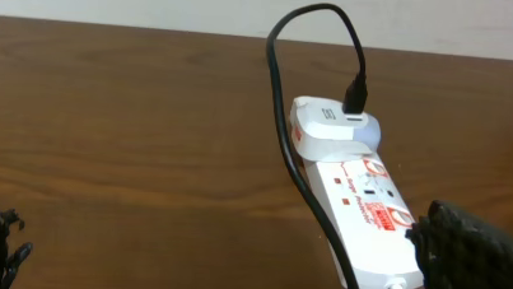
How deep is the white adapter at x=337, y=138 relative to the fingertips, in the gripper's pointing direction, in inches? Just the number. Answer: 8.8
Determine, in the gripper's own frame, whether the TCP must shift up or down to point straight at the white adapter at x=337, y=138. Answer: down
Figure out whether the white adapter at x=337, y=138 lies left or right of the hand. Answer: right
